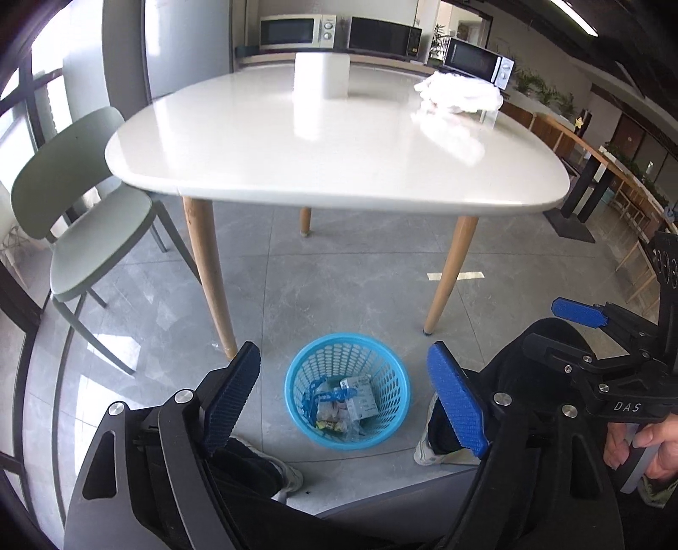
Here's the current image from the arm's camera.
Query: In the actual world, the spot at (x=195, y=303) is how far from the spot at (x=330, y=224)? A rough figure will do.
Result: about 0.64 m
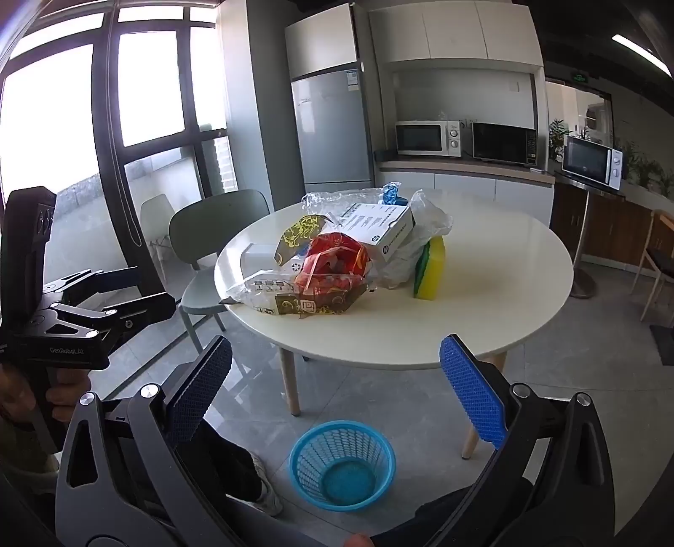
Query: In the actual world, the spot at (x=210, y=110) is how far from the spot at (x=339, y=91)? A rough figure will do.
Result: about 1.08 m
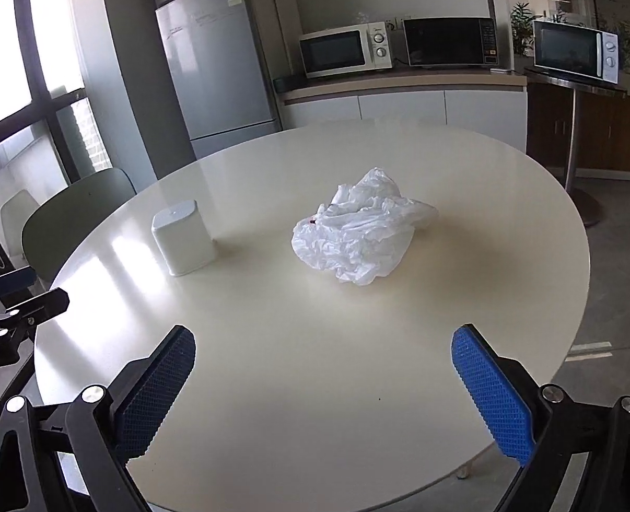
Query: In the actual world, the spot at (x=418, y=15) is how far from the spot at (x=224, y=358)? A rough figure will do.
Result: about 1.86 m
